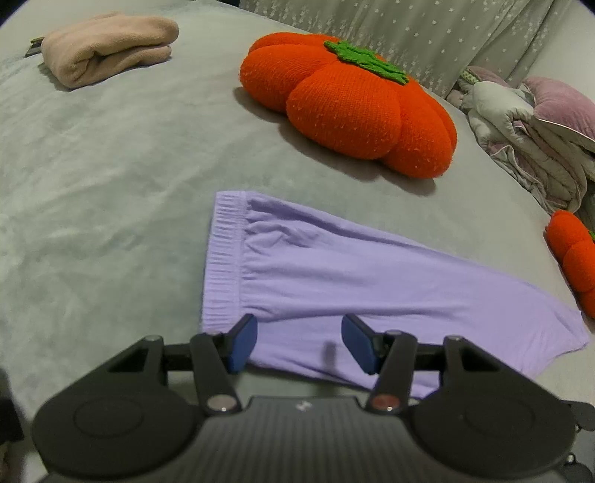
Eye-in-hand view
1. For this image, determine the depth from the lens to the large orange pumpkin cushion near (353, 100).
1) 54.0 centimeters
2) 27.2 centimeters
2
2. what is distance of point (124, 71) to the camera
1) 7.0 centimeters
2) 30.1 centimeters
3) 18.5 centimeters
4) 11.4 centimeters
2
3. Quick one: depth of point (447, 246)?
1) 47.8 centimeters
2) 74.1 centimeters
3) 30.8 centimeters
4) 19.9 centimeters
3
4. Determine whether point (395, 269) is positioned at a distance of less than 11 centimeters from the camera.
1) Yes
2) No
2
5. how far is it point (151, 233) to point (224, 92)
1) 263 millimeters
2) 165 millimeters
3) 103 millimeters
1
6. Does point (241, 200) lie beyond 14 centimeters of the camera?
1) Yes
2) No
1
